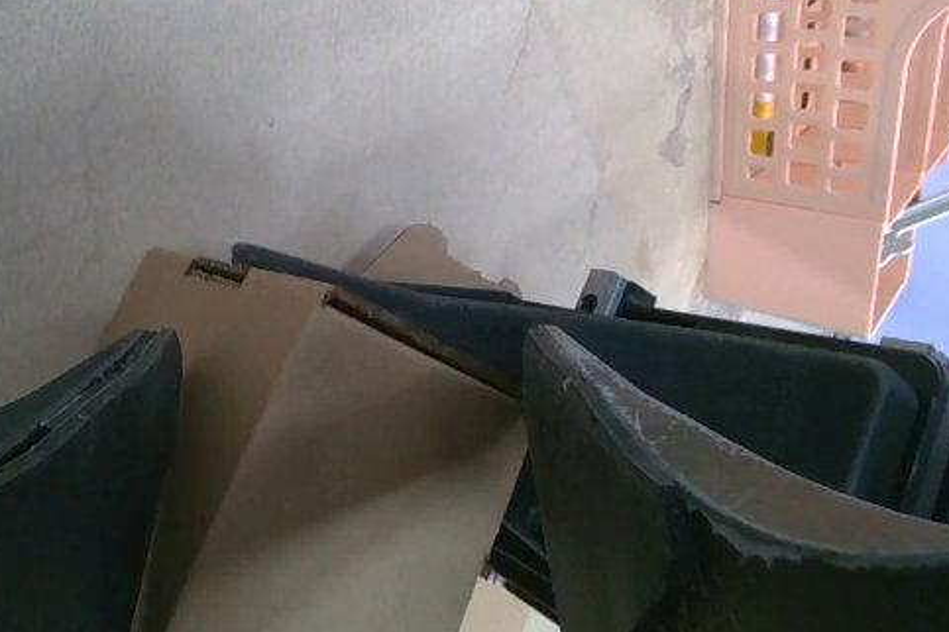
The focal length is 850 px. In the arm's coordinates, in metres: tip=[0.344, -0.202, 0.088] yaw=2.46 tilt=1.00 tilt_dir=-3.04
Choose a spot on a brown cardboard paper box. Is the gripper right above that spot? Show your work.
Brown cardboard paper box: pixel (346, 460)
Where the gripper would land: (116, 265)
Gap right in the picture ≈ -0.011 m, after correcting for the viewing angle (in raw pixels, the point is right of the landing spot)
Gap up in the picture ≈ -0.014 m
Picture right, in the arm's axes = (cos(yaw), sin(yaw)) = (cos(2.46), sin(2.46)) = (-0.777, 0.630)
Picture up, in the arm's axes = (-sin(yaw), cos(yaw)) = (-0.630, -0.777)
Move = gap right × picture right + gap up × picture up = -0.011 × (-0.777, 0.630) + (-0.014) × (-0.630, -0.777) = (0.017, 0.004) m
Target = tip + move = (0.344, -0.202) + (0.017, 0.004) = (0.361, -0.198) m
Length of the move = √(0.017² + 0.004²) = 0.017 m
Lined up (within 0.02 m)? 0.017 < 0.02, so yes
